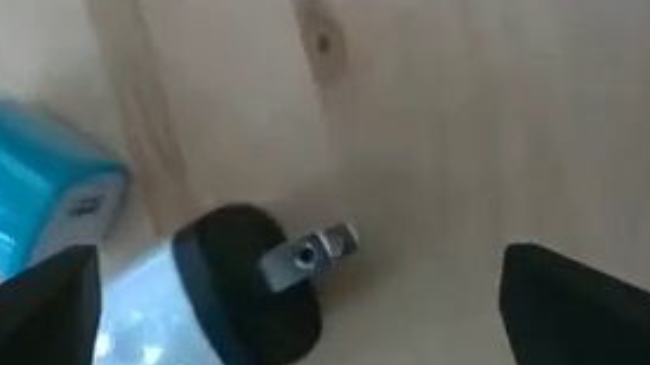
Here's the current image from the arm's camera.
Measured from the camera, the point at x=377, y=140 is 0.137m away.
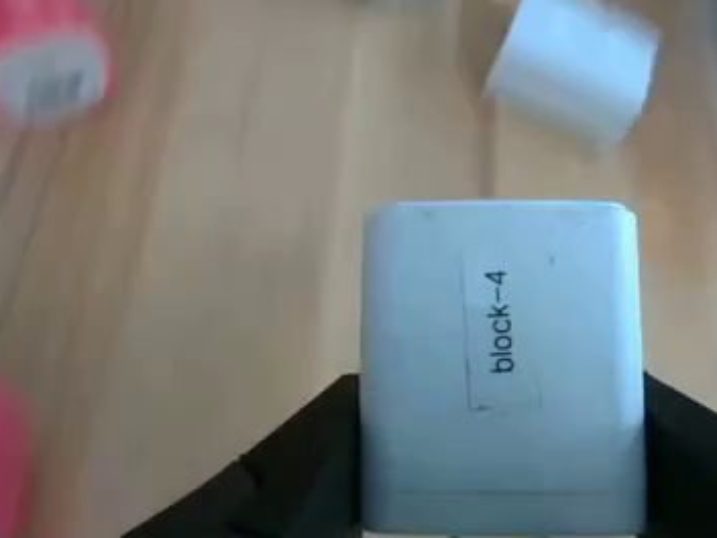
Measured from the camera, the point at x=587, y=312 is 0.085m away.
